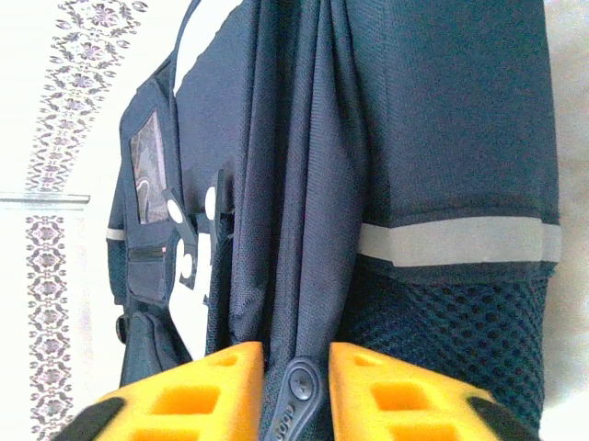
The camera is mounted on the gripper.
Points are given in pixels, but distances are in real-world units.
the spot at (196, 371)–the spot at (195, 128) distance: 15.1 cm.
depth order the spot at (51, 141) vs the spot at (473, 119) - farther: The spot at (51, 141).
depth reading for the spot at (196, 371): 7.3 cm.
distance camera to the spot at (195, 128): 19.6 cm.
